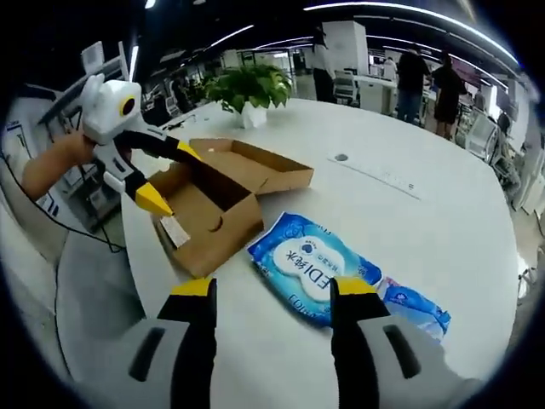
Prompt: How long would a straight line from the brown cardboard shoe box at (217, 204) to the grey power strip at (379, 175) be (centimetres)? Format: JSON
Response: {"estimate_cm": 40.5}

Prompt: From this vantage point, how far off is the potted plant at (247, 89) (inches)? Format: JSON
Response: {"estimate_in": 23.3}

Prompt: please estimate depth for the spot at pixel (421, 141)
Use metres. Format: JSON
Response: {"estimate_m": 0.517}

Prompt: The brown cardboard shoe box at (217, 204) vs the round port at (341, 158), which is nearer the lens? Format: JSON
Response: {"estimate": "brown cardboard shoe box"}

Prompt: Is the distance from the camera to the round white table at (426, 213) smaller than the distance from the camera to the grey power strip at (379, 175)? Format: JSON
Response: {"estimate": true}

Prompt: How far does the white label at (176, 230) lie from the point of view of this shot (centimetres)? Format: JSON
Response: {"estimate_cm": 27.2}

